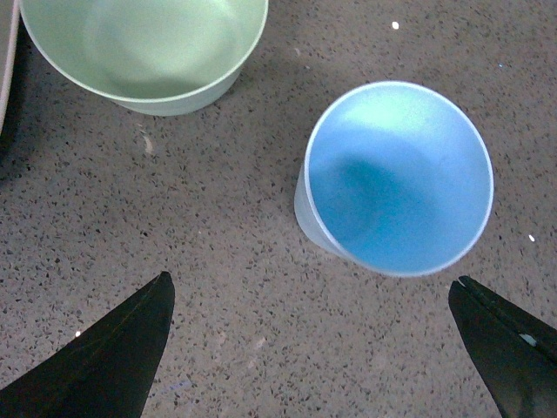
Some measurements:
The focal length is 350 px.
So if I just push forward from here, do I pass within 2.8 centimetres of the cup near 385,211? Return a boolean.

False

how far ahead of the gripper tips is the cup near 385,211 along its axis

Approximately 10 centimetres.

